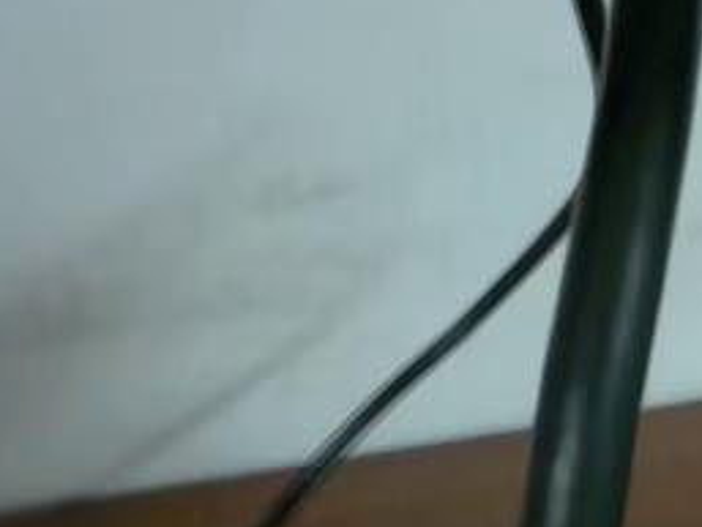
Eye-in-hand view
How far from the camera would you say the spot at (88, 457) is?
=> about 500 mm
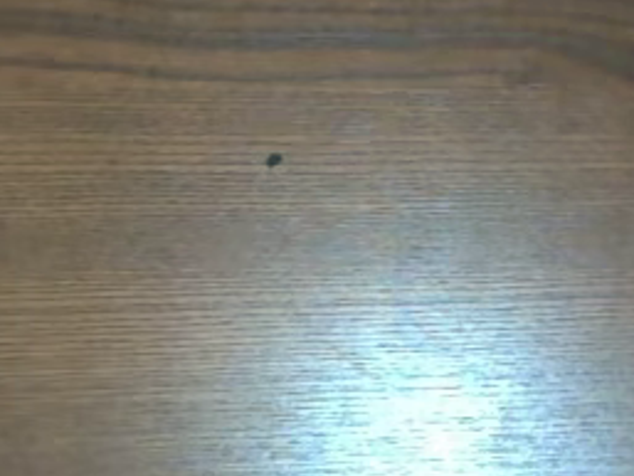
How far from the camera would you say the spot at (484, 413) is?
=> about 297 mm
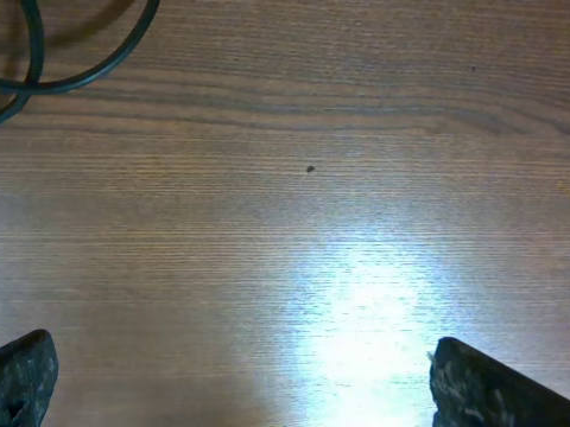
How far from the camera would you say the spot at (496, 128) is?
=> about 262 mm
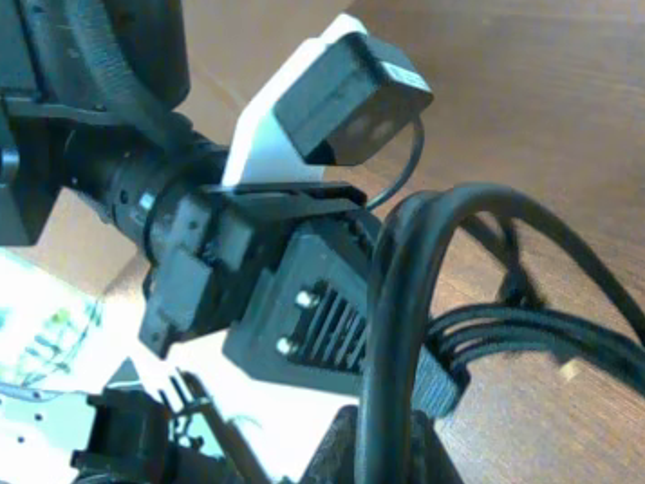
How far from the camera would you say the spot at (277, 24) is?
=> about 1011 mm
